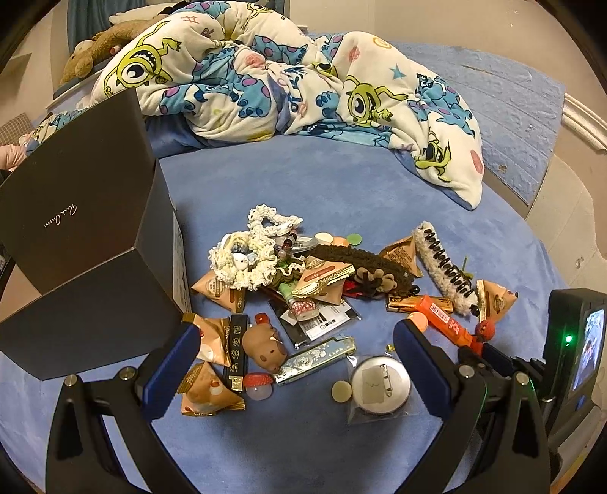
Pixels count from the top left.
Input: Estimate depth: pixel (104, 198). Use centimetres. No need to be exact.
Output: 21
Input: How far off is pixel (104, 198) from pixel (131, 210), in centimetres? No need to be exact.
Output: 4
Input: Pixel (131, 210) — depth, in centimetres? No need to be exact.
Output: 25
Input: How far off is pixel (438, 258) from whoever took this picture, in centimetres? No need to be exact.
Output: 24
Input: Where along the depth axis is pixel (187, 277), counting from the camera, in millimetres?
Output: 267
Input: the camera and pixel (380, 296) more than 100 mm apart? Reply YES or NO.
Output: YES
